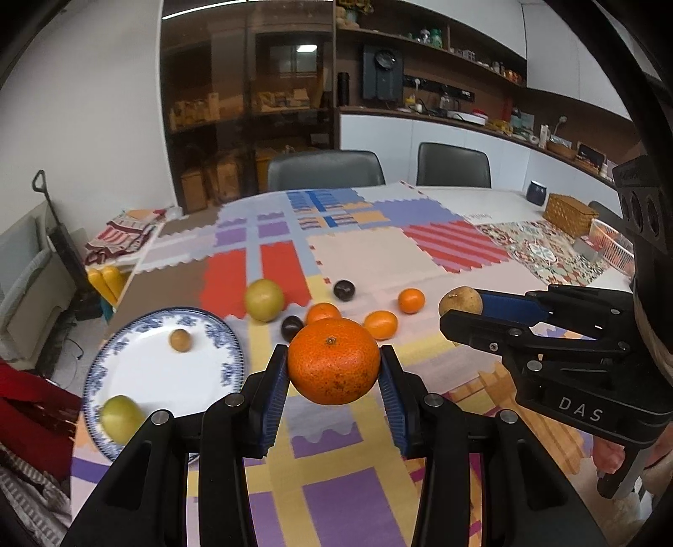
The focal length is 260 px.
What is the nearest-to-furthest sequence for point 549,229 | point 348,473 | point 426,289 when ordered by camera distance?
point 348,473 → point 426,289 → point 549,229

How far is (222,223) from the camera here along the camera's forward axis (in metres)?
0.538

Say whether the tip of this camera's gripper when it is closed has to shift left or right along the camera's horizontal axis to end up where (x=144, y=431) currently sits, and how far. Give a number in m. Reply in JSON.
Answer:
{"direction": "left", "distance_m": 0.057}

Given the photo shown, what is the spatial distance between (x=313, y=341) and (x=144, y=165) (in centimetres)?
168.7

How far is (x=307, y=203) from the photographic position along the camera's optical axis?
617 mm

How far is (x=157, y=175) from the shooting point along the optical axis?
1189 mm

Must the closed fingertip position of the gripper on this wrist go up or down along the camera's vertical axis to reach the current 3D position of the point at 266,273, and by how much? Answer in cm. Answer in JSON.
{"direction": "up", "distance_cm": 5.4}

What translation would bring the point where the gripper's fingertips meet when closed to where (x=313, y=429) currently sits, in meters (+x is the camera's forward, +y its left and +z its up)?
(0.070, 0.018, -0.090)

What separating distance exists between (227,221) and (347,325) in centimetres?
53.2

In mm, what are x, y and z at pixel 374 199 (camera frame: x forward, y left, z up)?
(641, -106, 225)

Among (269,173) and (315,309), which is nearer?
(315,309)

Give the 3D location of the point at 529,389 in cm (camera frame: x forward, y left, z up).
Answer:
(7.2, -7.4, -3.9)

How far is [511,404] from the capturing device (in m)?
0.202

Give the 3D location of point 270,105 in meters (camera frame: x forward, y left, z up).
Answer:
(1.024, 0.311, 0.893)

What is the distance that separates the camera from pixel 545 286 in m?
0.349

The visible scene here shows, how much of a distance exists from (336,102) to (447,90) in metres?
0.975

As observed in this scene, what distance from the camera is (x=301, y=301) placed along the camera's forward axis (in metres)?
0.331

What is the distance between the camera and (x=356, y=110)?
0.986m

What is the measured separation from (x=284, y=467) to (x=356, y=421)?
7.5 centimetres

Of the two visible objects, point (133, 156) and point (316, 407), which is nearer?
point (316, 407)

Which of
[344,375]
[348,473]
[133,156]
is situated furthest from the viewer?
[133,156]

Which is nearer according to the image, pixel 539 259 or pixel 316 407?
pixel 316 407

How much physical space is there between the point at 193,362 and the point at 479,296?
27.5 cm

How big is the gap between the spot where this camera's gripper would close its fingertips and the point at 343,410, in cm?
11.6

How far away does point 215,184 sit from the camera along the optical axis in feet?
3.900

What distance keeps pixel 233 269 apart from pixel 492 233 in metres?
0.551

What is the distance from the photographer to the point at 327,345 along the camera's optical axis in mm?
98
